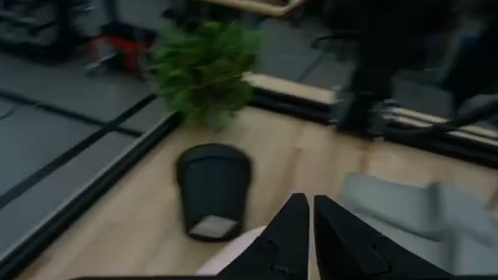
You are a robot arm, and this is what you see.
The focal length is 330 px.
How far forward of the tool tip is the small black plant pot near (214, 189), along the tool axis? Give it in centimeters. Around 28.4 centimeters to go.
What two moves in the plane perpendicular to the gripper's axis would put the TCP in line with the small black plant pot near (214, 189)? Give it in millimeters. It's 97 millimeters left and 130 millimeters down in the gripper's frame.
